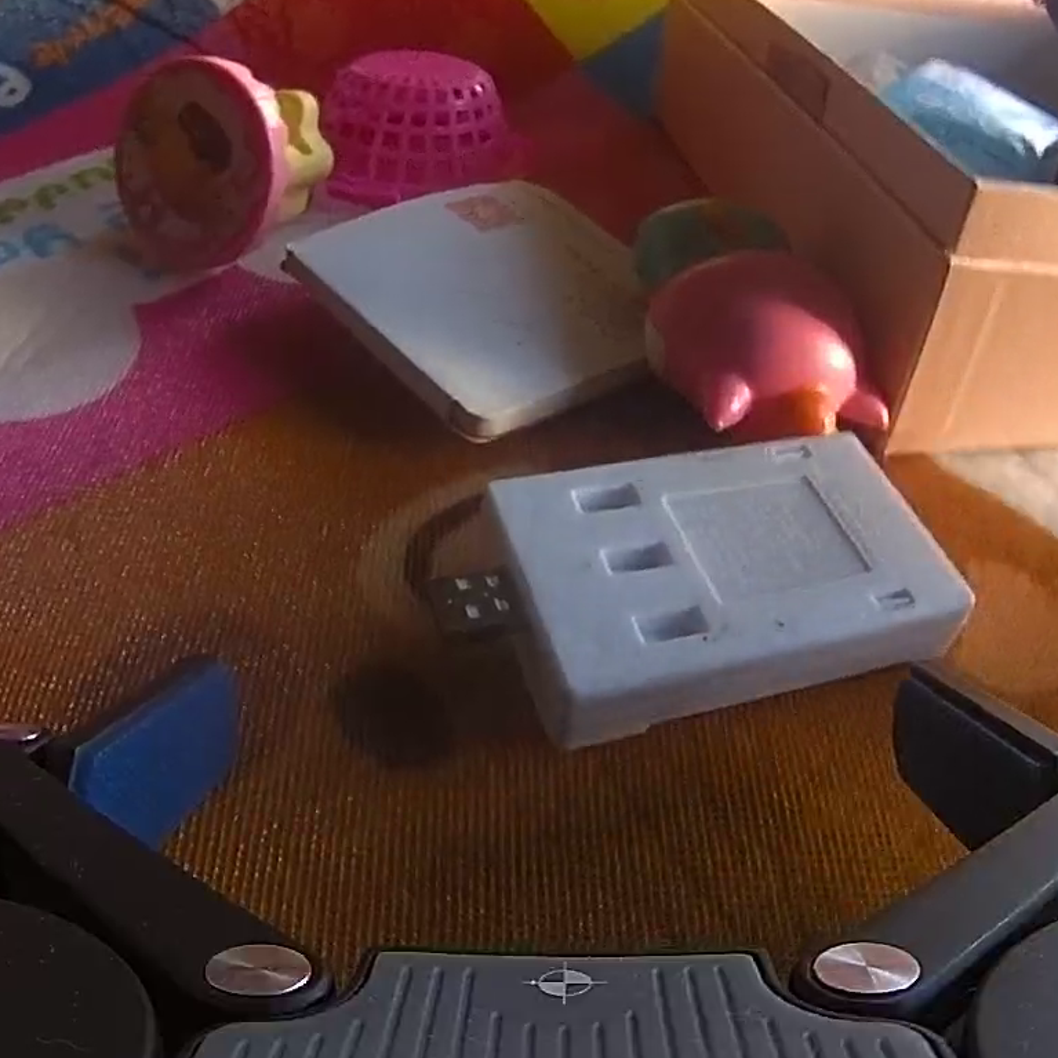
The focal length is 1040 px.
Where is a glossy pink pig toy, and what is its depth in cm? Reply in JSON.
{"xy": [759, 340], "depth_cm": 20.2}
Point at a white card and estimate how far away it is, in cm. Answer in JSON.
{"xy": [483, 298], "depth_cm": 23.0}
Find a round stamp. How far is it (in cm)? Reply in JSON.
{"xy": [200, 160], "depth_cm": 24.1}
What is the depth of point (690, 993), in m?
0.06
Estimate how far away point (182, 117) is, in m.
0.24
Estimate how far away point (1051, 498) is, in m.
0.22
